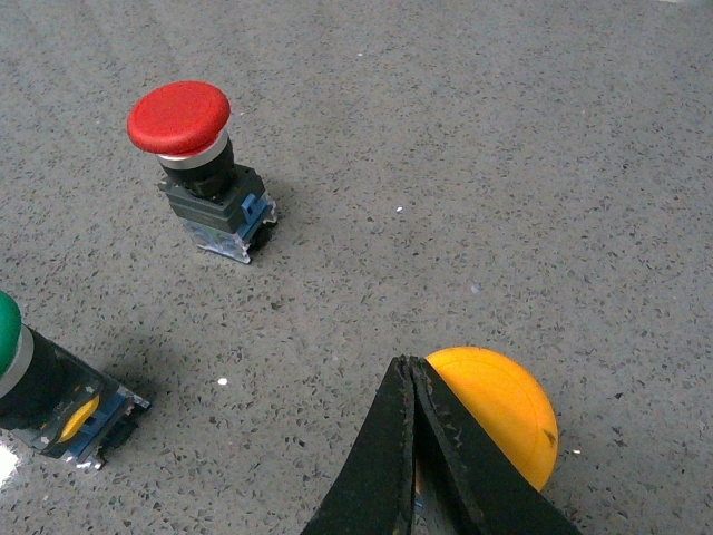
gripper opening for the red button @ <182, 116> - 3.9 cm
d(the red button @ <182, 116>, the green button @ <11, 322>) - 9.1 cm
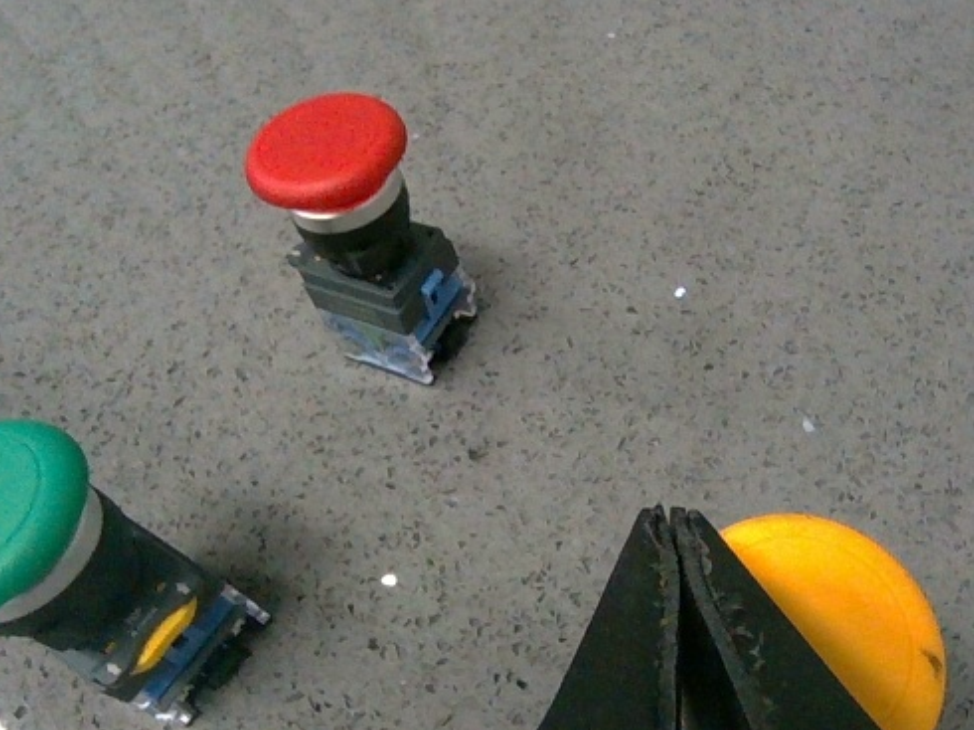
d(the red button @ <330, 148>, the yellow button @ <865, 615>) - 15.5 cm
